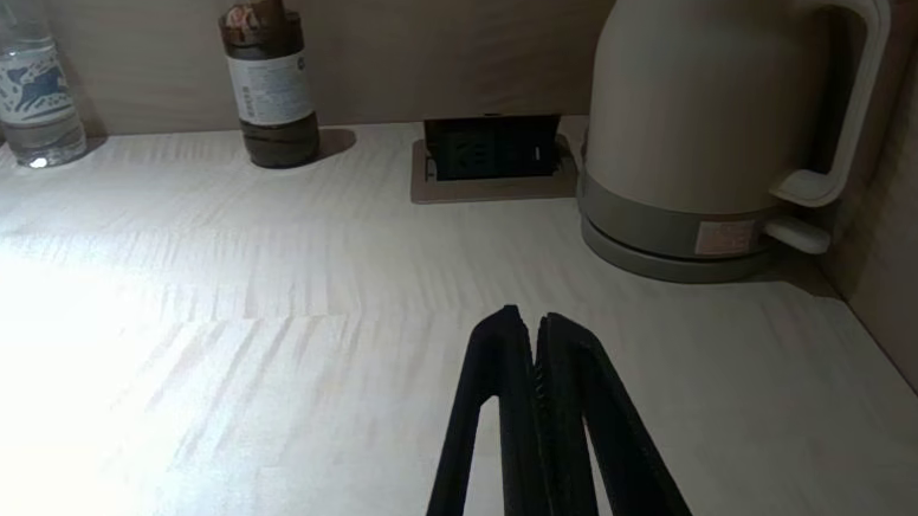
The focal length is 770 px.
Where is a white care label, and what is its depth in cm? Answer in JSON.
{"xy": [272, 97], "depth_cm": 61.6}
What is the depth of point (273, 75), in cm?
60.6
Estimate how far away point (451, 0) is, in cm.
66.5
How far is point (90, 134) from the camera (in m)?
0.723
